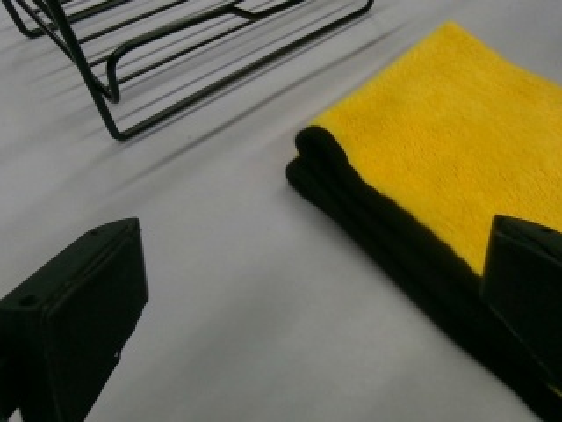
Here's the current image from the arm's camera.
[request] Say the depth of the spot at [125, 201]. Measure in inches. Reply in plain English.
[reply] From where the picture was taken, the spot at [125, 201] is about 6.9 in away.
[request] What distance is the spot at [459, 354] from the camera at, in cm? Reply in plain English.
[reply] From the viewpoint of this photo, the spot at [459, 354] is 15.1 cm away.
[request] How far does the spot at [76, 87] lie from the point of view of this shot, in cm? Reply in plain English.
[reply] The camera sees the spot at [76, 87] at a depth of 20.9 cm.
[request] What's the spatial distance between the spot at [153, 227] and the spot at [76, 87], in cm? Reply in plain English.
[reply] The Euclidean distance from the spot at [153, 227] to the spot at [76, 87] measures 10.3 cm.
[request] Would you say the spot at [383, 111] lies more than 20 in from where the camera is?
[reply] No
